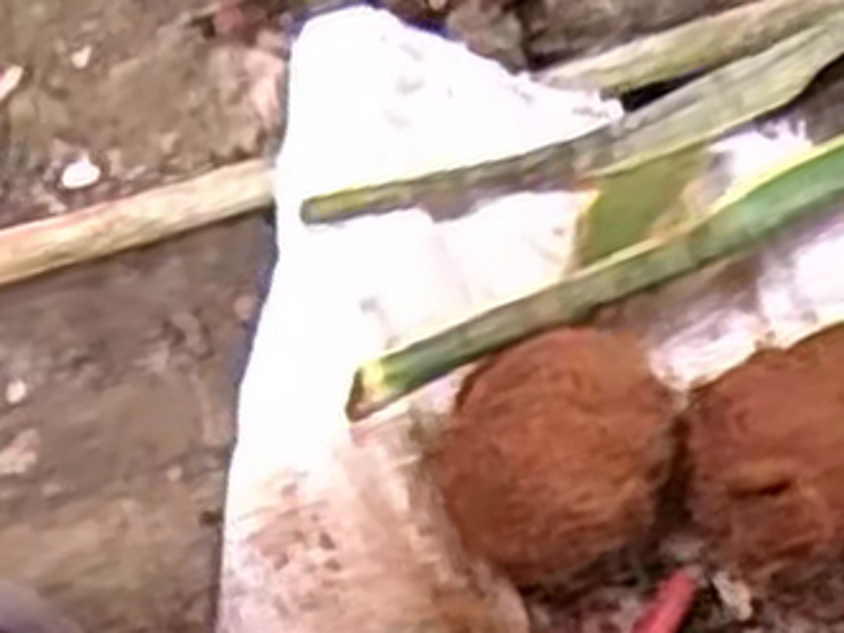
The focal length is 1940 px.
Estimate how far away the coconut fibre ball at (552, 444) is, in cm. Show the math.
Edge pixels: (557, 329), (557, 594)
Physical size ~ 10.2 cm
Apparent size = 594 - 329 = 265 px
Depth = focal length * physical size / apparent size = 1940 * 10.2 / 265 = 74.7 cm
